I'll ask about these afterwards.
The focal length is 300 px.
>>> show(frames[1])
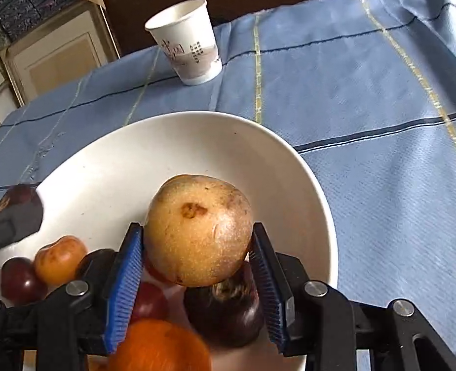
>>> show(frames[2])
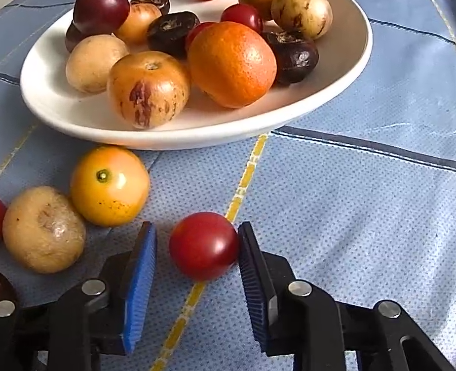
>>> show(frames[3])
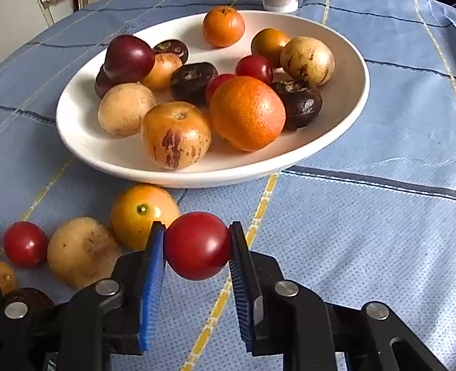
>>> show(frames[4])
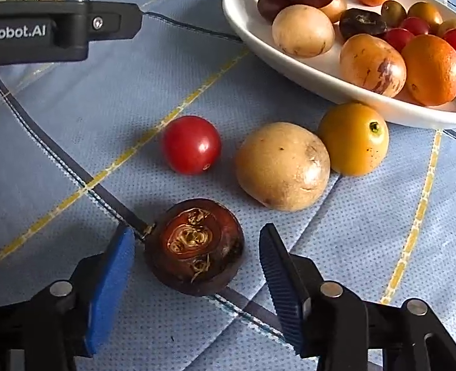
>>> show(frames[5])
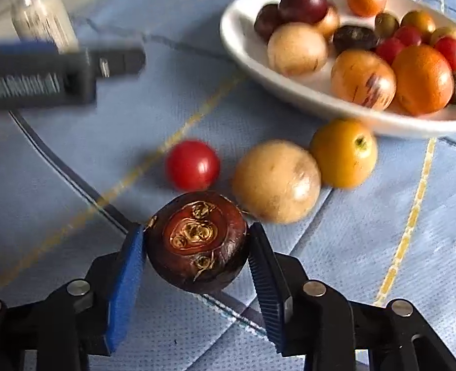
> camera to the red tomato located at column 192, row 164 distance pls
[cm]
In this image, the depth of the red tomato located at column 192, row 164 is roughly 15.8 cm.
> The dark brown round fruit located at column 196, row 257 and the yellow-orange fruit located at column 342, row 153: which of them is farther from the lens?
For the dark brown round fruit located at column 196, row 257 versus the yellow-orange fruit located at column 342, row 153, the deeper object is the yellow-orange fruit.
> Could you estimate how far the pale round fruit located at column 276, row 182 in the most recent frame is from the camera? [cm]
The pale round fruit located at column 276, row 182 in the most recent frame appears at a camera distance of 13.9 cm.
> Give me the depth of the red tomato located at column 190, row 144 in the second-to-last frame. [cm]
The distance between the lens and the red tomato located at column 190, row 144 in the second-to-last frame is 14.3 cm.
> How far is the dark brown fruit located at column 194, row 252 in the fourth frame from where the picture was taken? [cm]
The dark brown fruit located at column 194, row 252 in the fourth frame appears at a camera distance of 11.6 cm.
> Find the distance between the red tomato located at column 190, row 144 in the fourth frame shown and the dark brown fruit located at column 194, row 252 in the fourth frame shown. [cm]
The estimated distance from the dark brown fruit located at column 194, row 252 in the fourth frame shown to the red tomato located at column 190, row 144 in the fourth frame shown is 5.3 cm.
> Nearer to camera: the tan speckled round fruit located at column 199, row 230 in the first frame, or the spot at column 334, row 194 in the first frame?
Looking at the tan speckled round fruit located at column 199, row 230 in the first frame and the spot at column 334, row 194 in the first frame, what sits nearer the lens is the tan speckled round fruit located at column 199, row 230 in the first frame.
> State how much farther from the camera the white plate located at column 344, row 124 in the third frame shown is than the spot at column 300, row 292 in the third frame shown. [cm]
The depth offset of the white plate located at column 344, row 124 in the third frame shown relative to the spot at column 300, row 292 in the third frame shown is 8.1 cm.
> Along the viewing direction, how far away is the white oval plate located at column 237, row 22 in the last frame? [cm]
Measured from the camera, the white oval plate located at column 237, row 22 in the last frame is 24.5 cm away.
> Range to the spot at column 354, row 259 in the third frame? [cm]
From the lens, the spot at column 354, row 259 in the third frame is about 15.2 cm away.
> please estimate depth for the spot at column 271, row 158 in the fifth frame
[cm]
The spot at column 271, row 158 in the fifth frame sits 14.4 cm from the camera.
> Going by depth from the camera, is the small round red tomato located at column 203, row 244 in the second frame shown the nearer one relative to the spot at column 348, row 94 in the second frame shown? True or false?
true
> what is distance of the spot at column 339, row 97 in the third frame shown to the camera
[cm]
From the lens, the spot at column 339, row 97 in the third frame shown is about 20.8 cm away.
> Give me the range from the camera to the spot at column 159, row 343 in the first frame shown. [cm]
The spot at column 159, row 343 in the first frame shown is at a depth of 10.9 cm.
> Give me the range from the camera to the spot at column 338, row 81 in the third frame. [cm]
Measured from the camera, the spot at column 338, row 81 in the third frame is 22.5 cm away.
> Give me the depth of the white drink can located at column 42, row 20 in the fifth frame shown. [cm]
The white drink can located at column 42, row 20 in the fifth frame shown sits 24.6 cm from the camera.
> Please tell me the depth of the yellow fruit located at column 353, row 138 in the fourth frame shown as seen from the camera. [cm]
Measured from the camera, the yellow fruit located at column 353, row 138 in the fourth frame shown is 13.0 cm away.
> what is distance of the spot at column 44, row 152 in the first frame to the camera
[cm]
The z-distance from the camera to the spot at column 44, row 152 in the first frame is 35.7 cm.
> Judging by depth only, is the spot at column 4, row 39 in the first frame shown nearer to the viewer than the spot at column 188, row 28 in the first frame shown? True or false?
false
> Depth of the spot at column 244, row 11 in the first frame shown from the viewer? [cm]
In camera coordinates, the spot at column 244, row 11 in the first frame shown has a depth of 99.7 cm.
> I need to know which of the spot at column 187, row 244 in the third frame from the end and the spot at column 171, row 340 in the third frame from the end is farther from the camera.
Of the spot at column 187, row 244 in the third frame from the end and the spot at column 171, row 340 in the third frame from the end, the camera is farther from the spot at column 171, row 340 in the third frame from the end.
